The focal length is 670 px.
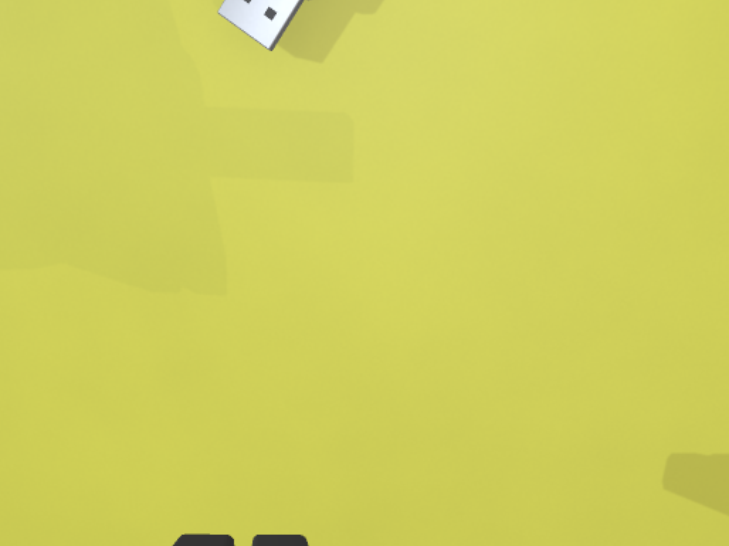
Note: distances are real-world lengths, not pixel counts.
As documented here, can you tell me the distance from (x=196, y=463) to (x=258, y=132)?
80 mm

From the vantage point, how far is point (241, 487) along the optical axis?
0.161m

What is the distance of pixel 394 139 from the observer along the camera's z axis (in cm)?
14.0

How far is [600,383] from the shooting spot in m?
0.154

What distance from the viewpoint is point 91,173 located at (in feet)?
0.467

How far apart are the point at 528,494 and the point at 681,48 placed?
0.103 metres

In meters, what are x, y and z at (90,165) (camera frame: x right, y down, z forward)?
(-0.059, -0.023, 0.142)

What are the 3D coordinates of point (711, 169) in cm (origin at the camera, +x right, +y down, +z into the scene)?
(7.1, -2.1, 14.1)

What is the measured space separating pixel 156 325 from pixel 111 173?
3.5 cm

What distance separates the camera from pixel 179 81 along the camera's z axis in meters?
0.137

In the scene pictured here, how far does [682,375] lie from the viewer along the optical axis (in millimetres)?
153

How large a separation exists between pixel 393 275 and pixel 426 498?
0.056m

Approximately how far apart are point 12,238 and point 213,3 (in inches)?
2.69

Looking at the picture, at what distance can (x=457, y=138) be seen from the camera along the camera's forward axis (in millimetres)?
140

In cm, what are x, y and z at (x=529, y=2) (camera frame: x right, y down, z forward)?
(3.2, -5.3, 13.4)

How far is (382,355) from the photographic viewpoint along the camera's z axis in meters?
0.152

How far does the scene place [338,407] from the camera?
0.156 meters
